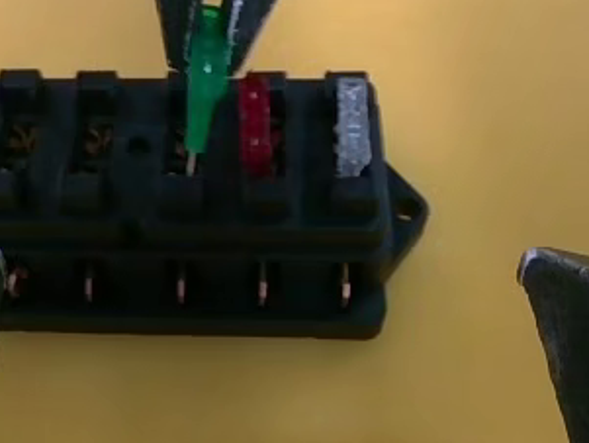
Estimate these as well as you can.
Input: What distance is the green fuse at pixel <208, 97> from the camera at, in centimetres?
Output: The distance between the lens and the green fuse at pixel <208, 97> is 13.1 centimetres.
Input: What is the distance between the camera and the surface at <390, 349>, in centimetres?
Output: The distance between the lens and the surface at <390, 349> is 14.9 centimetres.
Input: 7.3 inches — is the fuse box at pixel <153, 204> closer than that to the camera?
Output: yes
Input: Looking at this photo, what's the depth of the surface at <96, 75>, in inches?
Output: Measured from the camera, the surface at <96, 75> is 5.5 inches away.
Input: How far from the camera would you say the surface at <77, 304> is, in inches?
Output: The z-distance from the camera to the surface at <77, 304> is 5.6 inches.
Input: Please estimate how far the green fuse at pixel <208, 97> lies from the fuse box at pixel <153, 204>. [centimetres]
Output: The distance of the green fuse at pixel <208, 97> from the fuse box at pixel <153, 204> is about 2.1 centimetres.
